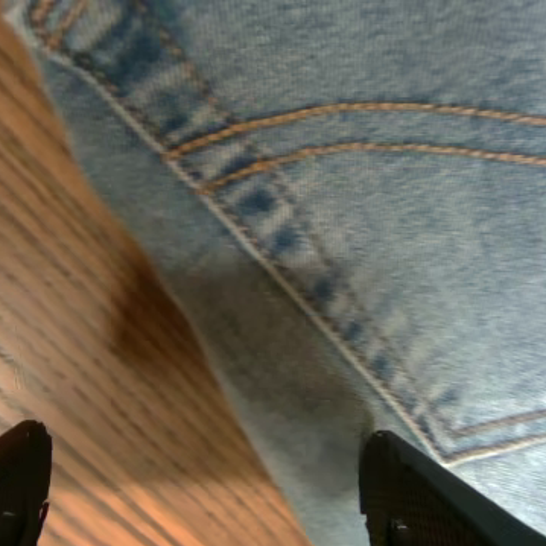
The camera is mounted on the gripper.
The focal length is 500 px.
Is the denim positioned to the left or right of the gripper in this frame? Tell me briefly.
To reach the denim, the hand has to go right.
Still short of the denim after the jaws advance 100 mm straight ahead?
No.
